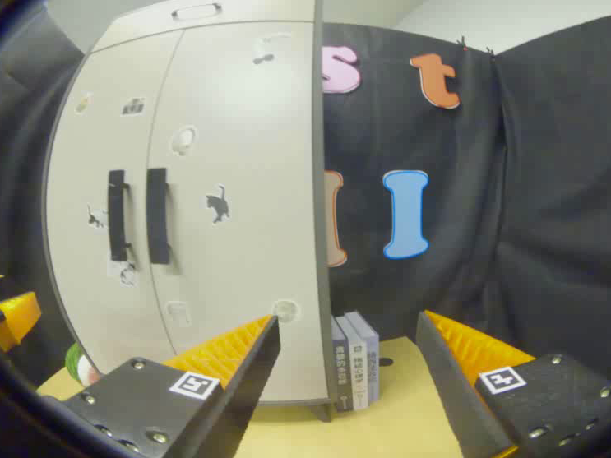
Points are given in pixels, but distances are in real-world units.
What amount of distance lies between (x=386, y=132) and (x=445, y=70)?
0.458m

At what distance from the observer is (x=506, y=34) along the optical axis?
604mm

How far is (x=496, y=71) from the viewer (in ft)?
2.382

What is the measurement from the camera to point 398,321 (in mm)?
1008

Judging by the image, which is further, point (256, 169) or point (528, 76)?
point (528, 76)

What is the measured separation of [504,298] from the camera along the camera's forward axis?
2.502ft

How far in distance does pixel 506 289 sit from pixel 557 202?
0.416 metres

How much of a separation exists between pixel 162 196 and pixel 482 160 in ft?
3.437

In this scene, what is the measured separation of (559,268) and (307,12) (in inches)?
41.96

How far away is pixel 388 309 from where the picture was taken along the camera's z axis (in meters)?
0.995

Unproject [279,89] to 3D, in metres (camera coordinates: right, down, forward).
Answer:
(-0.050, -0.249, 0.363)

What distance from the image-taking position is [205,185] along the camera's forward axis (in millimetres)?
365

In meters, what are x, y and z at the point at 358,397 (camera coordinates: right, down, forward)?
(0.105, 0.470, 0.508)

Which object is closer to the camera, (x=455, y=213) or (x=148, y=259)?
(x=148, y=259)

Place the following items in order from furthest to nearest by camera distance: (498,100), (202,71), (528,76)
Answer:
1. (498,100)
2. (528,76)
3. (202,71)

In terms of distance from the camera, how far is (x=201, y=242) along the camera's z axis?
37.2cm

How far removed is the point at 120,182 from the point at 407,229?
2.940 ft

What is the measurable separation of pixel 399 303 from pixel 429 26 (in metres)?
1.930

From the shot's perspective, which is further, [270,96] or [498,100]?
[498,100]

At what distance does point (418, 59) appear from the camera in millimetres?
795

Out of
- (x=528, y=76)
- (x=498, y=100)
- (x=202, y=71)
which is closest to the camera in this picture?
(x=202, y=71)

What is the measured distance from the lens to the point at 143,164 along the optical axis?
1.149 feet

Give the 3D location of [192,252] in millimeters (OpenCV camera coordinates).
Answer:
(-171, 41, 372)
